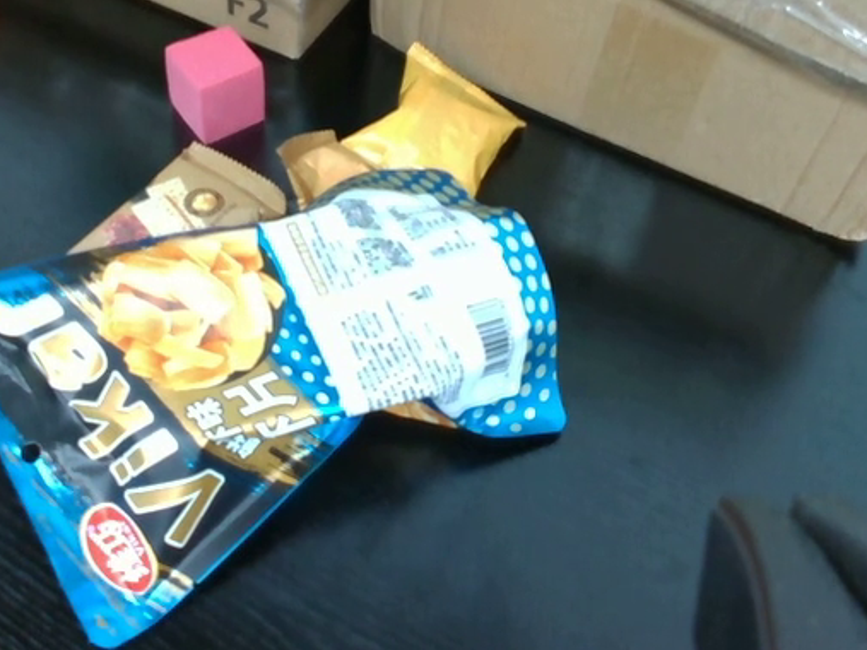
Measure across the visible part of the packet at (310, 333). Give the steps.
Physical size ≈ 23.0 cm
Edge pixels: (10, 478), (528, 229)
Apparent size = √((528 - 10)² + (478 - 229)²) = 575 px
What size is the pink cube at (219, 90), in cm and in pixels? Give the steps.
Physical size ≈ 5.2 cm
Edge pixels: (199, 34), (234, 132)
Apparent size = √((234 - 199)² + (132 - 34)²) = 104 px
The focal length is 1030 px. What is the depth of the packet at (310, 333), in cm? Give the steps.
Distance from the camera = focal length · physical size / apparent size = 1030 · 23.0 / 575 = 41.2 cm
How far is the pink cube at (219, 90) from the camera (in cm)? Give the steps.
Distance from the camera = focal length · physical size / apparent size = 1030 · 5.2 / 104 = 51.5 cm
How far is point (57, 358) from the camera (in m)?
0.402
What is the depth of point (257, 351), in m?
0.398
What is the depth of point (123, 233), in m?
0.477
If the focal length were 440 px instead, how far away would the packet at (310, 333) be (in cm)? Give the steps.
Distance from the camera = focal length · physical size / apparent size = 440 · 23.0 / 575 = 17.6 cm
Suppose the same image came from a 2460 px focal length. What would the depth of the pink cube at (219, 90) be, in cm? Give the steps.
Distance from the camera = focal length · physical size / apparent size = 2460 · 5.2 / 104 = 123.0 cm
